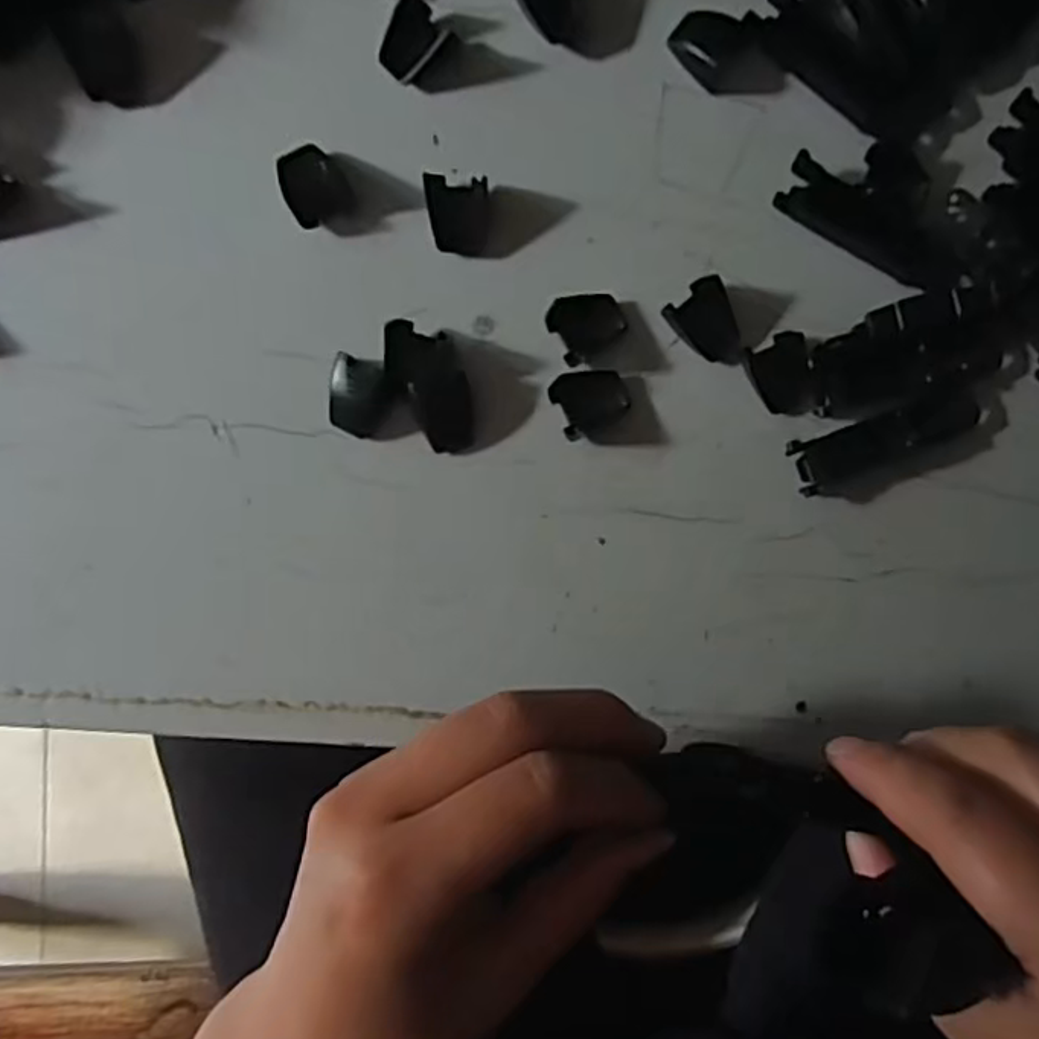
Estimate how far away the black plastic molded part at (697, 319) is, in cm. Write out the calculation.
Edge pixels: (689, 290), (743, 355)
True size ≈ 2.7 cm
Size in the image = sqrt((743 - 689)^2 + (355 - 290)^2) = 85 px
Focal length ≈ 880 px
Distance from the camera = focal length * true size / size in the image = 880 * 2.7 / 85 = 28.0 cm
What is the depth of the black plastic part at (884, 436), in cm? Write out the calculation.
Edge pixels: (797, 474), (982, 409)
True size ≈ 6.3 cm
Size in the image = sqrt((982 - 797)^2 + (474 - 409)^2) = 196 px
Distance from the camera = focal length * true size / size in the image = 880 * 6.3 / 196 = 28.3 cm
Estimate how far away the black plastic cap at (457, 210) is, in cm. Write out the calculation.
Edge pixels: (473, 177), (472, 258)
True size ≈ 2.5 cm
Size in the image = sqrt((473 - 472)^2 + (258 - 177)^2) = 81 px
Distance from the camera = focal length * true size / size in the image = 880 * 2.5 / 81 = 27.2 cm
